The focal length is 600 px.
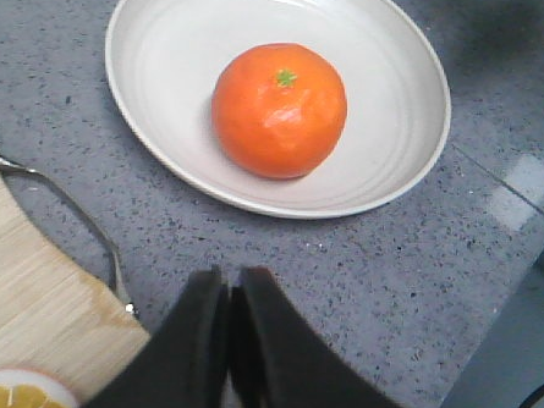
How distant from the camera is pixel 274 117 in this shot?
28.9 cm

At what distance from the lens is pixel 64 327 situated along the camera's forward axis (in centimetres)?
24.8

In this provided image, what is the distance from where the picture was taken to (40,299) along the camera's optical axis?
0.252 m

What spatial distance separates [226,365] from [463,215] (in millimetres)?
268

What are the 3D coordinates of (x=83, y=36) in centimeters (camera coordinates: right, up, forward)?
(-11.4, 10.2, 35.3)

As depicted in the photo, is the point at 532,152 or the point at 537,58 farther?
the point at 537,58

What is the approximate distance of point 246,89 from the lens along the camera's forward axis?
11.51 inches

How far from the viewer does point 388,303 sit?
0.311m

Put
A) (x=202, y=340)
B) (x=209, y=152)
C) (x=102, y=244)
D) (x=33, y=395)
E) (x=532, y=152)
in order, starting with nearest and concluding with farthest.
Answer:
(x=202, y=340), (x=33, y=395), (x=102, y=244), (x=209, y=152), (x=532, y=152)

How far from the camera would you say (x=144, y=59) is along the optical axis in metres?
0.345

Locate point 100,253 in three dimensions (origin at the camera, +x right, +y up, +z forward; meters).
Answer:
(-0.082, -0.024, 0.285)

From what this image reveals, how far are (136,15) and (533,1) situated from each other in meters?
0.312

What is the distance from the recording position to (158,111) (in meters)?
0.334

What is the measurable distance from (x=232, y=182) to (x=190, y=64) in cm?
8.9

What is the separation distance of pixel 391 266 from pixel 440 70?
0.130 meters

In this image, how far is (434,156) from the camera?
0.332 m

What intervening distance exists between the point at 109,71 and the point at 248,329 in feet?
0.778

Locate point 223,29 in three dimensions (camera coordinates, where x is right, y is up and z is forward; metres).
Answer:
(-0.032, 0.113, 0.383)

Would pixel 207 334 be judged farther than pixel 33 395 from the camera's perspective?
No

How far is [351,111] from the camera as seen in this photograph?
37.6cm

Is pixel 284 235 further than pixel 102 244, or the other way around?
pixel 284 235

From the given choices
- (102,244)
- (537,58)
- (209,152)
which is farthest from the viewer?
(537,58)

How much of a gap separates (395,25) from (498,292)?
177 millimetres
